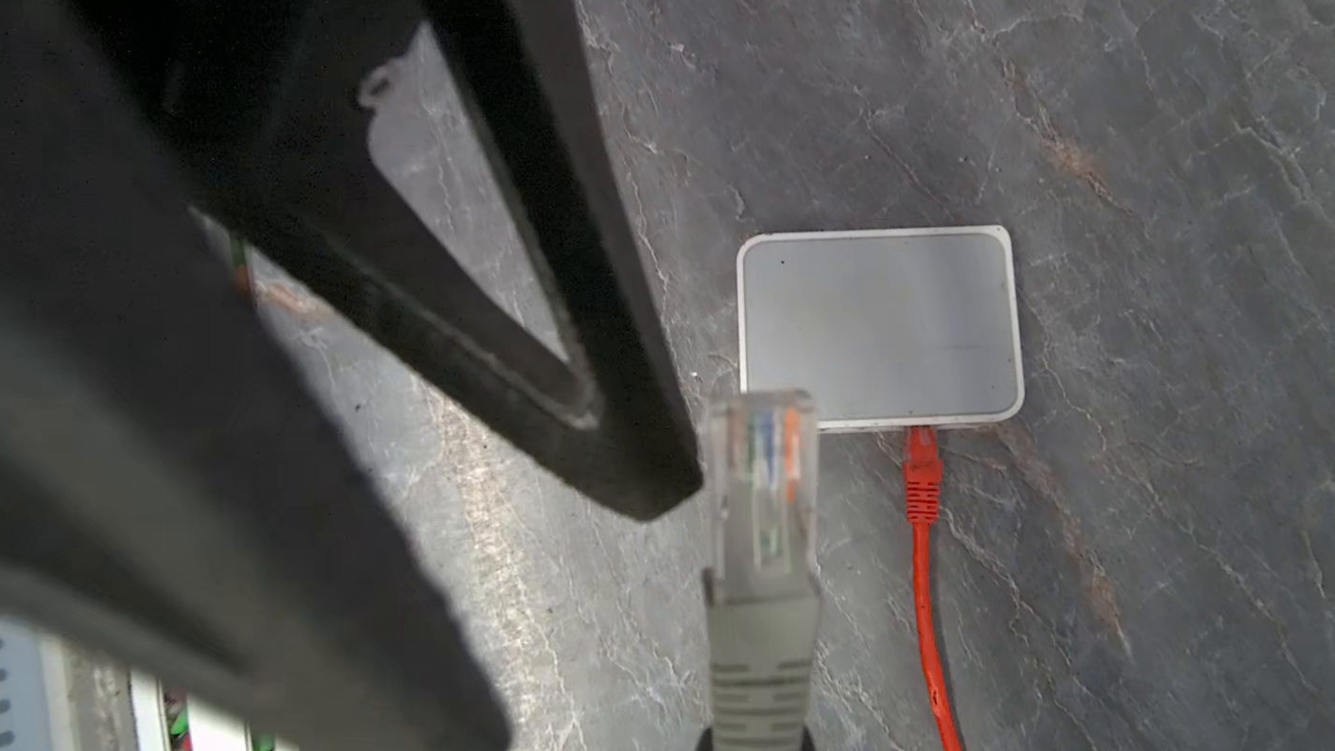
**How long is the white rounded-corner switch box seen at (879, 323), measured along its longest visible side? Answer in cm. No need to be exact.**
10 cm end to end.

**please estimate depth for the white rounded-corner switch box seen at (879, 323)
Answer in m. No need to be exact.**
Estimated at 0.24 m.

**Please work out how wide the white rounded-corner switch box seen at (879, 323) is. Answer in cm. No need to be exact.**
Somewhere near 7 cm.

